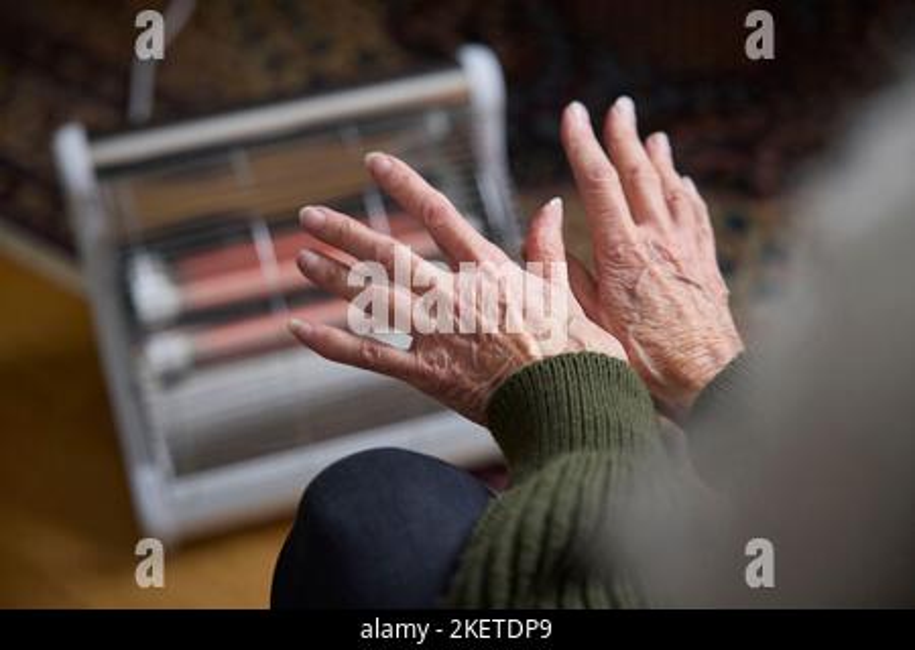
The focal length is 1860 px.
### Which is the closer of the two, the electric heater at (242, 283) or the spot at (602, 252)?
The spot at (602, 252).

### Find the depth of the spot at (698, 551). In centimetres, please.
~97.5cm.

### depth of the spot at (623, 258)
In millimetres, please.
~1169mm.

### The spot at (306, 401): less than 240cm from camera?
Yes.

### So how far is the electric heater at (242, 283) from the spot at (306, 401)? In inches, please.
~4.3in.

